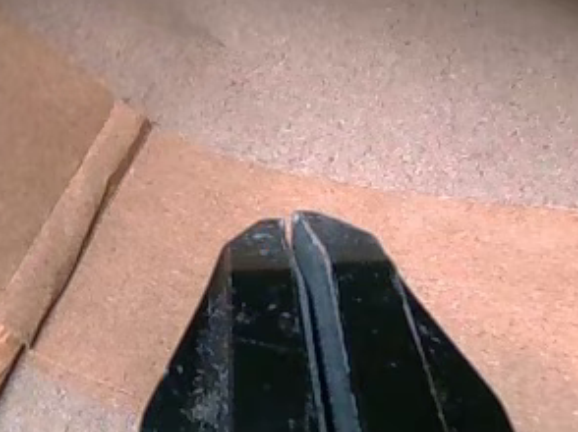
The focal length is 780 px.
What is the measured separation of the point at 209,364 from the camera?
0.069 meters

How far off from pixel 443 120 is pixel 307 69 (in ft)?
0.082

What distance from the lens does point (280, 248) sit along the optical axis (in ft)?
0.280

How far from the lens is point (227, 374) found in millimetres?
68

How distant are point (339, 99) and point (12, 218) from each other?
2.23 inches

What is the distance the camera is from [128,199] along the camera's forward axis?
11.7 centimetres

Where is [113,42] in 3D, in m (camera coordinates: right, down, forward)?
(-0.032, -0.031, 0.136)

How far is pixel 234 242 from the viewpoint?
8.5 centimetres

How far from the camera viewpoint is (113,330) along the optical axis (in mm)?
101

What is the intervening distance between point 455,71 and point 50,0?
74mm

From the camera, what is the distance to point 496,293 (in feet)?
0.353

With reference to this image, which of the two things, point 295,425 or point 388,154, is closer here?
point 295,425

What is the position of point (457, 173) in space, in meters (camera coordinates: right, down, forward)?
(0.026, -0.007, 0.122)

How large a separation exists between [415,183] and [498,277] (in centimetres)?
2.0

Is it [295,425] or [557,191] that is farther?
[557,191]

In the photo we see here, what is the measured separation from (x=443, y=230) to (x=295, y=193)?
0.073 feet

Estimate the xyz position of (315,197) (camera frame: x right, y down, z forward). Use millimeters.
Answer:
(4, -3, 118)

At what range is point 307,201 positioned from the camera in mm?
117

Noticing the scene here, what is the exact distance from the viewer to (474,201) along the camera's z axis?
4.70 inches

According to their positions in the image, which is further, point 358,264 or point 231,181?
point 231,181

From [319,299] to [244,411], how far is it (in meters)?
0.016
